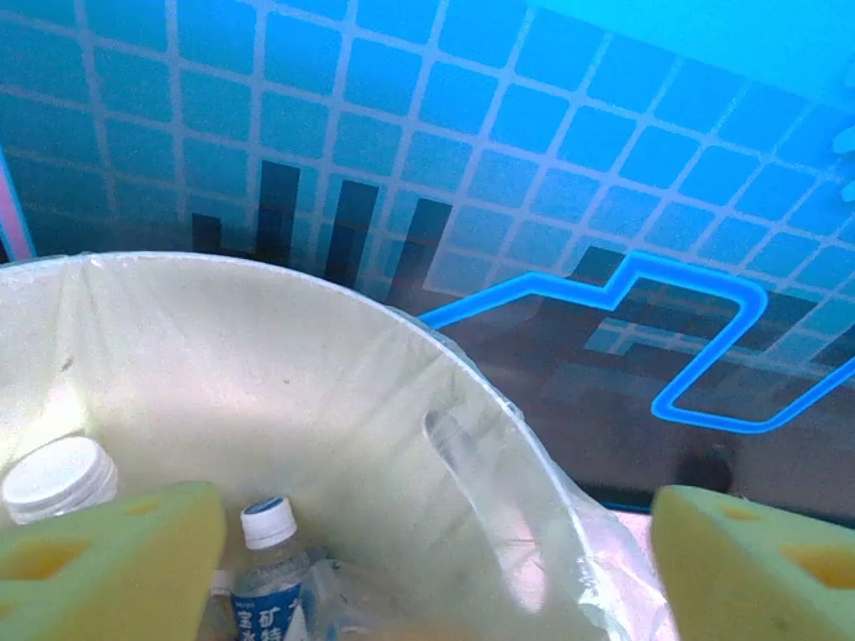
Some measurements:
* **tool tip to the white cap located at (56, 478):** 21.0 centimetres
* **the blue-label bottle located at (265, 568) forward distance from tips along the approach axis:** 13.3 centimetres
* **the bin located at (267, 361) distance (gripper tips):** 17.6 centimetres
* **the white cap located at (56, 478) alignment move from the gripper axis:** left 16.4 centimetres, down 9.0 centimetres
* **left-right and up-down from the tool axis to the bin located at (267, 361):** left 8.1 centimetres, down 5.8 centimetres
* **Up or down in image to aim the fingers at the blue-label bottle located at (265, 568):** down
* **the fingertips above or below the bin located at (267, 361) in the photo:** below
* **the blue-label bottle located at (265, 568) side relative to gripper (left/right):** left
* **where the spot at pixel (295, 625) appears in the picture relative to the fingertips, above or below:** below
